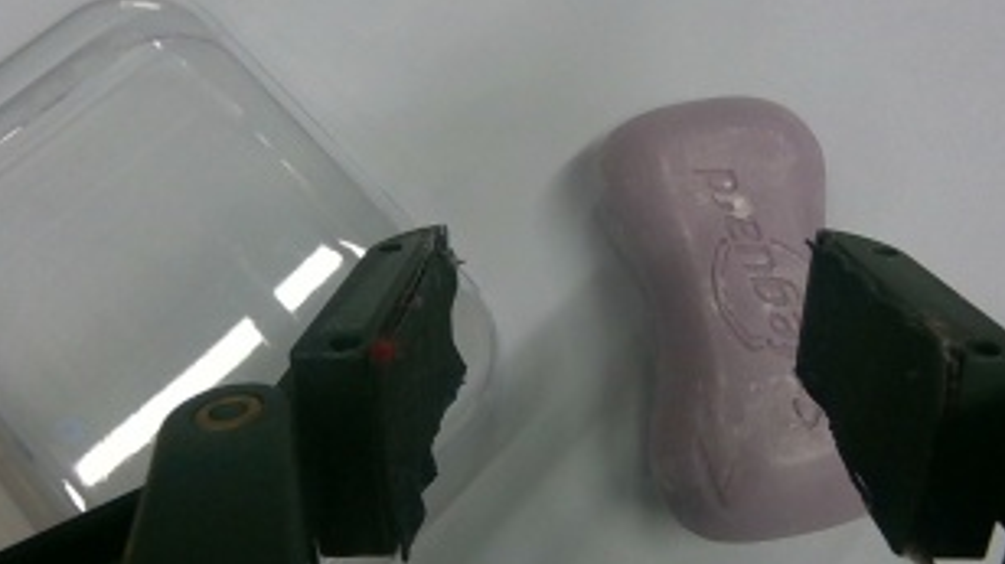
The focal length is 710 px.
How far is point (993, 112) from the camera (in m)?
0.18
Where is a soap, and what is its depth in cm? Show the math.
Pixel: (709, 164)
Edges: (702, 103), (753, 540)
Size in the image = sqrt((753 - 702)^2 + (540 - 103)^2) = 440 px
True size: about 8.9 cm
Distance from the camera = focal length * true size / size in the image = 710 * 8.9 / 440 = 14.4 cm
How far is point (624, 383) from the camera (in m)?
0.16
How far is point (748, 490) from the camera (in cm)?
13.1
